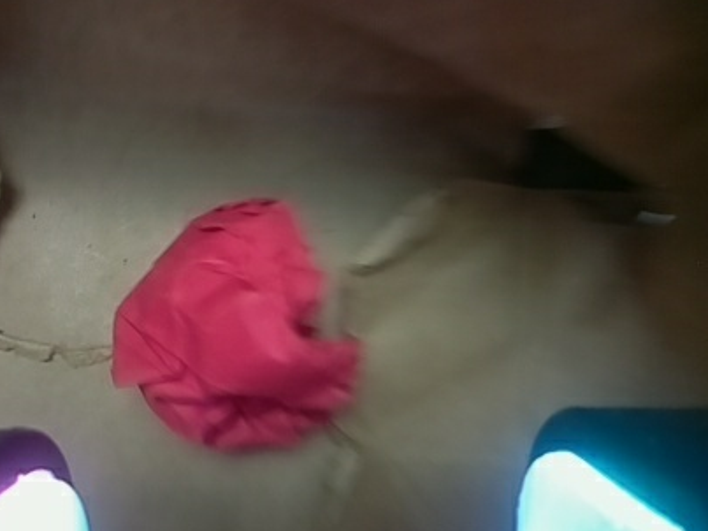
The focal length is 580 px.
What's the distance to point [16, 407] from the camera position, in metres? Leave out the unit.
0.133

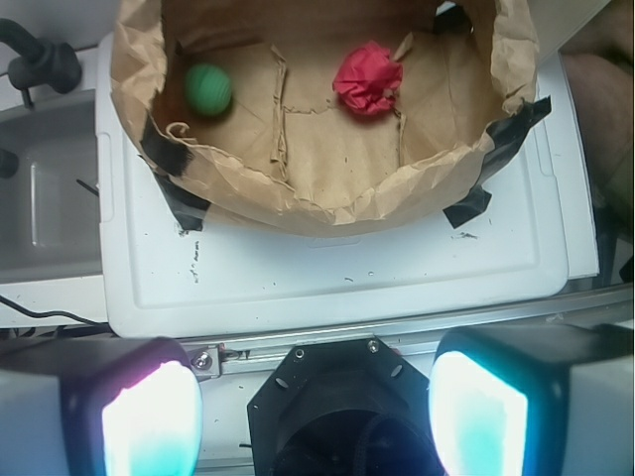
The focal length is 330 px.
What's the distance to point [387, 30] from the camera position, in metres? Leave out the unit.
0.285

